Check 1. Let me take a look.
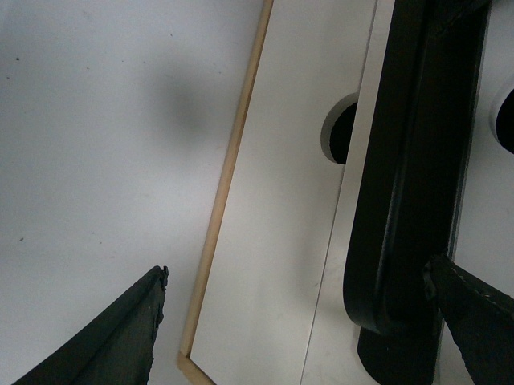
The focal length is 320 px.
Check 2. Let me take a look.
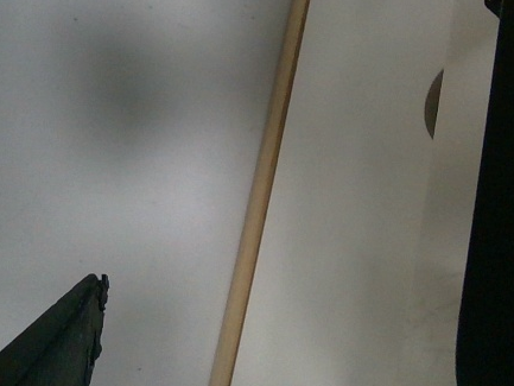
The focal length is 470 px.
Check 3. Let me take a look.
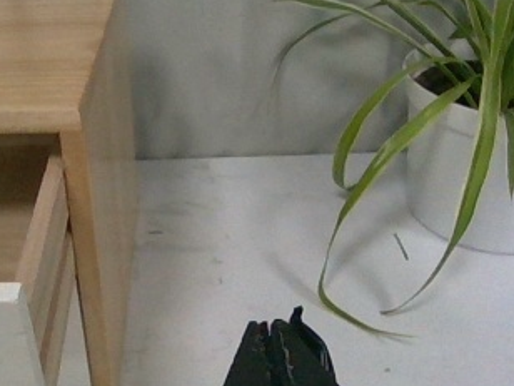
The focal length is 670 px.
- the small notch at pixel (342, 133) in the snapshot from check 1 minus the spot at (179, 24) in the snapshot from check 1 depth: -6.3 cm
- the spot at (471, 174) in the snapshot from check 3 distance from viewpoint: 47.7 cm
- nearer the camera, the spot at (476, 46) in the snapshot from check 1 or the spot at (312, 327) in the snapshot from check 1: the spot at (476, 46) in the snapshot from check 1
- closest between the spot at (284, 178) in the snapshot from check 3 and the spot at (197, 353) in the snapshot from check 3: the spot at (197, 353) in the snapshot from check 3
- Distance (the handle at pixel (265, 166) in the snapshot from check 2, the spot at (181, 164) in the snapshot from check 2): 5.1 cm
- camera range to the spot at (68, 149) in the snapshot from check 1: 19.1 cm
